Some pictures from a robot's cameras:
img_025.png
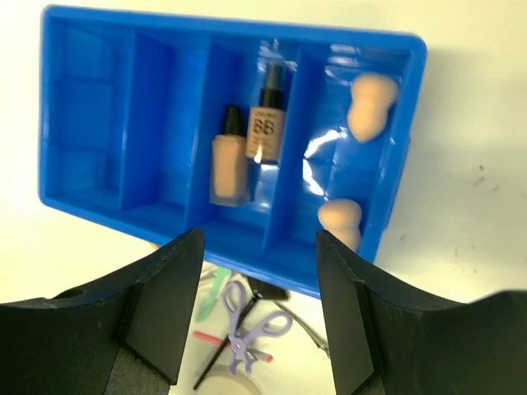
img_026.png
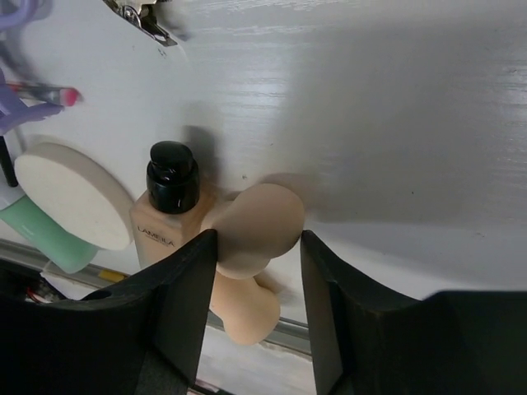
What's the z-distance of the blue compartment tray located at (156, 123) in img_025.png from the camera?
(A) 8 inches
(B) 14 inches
(B) 14 inches
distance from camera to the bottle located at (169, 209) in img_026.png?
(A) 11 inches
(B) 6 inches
(B) 6 inches
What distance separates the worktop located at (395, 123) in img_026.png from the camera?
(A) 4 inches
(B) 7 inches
(A) 4 inches
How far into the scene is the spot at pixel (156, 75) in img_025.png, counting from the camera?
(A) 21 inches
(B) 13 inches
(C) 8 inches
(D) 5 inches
(B) 13 inches
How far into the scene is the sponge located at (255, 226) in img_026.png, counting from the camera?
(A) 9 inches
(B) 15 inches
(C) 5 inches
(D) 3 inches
(C) 5 inches
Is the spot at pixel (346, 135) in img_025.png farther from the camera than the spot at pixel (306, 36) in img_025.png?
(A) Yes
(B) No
(A) Yes
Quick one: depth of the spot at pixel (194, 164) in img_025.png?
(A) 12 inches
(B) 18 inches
(A) 12 inches
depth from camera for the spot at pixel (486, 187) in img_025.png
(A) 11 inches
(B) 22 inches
(A) 11 inches
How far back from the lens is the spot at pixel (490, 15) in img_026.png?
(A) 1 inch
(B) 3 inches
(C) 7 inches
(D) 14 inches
(B) 3 inches
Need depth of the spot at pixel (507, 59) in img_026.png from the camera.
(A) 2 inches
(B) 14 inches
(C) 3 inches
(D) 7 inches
(C) 3 inches
